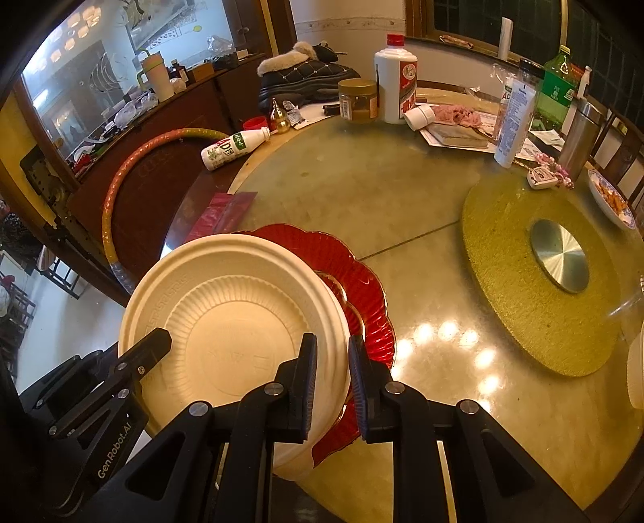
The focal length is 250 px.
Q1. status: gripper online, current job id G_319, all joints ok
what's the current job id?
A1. the current job id is G_319.

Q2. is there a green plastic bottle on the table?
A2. yes, there's a green one toward the back of the table.

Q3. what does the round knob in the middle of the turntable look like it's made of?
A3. it looks like shiny metal.

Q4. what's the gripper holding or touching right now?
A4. the off-white disposable bowl

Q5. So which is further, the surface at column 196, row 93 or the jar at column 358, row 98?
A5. The surface at column 196, row 93.

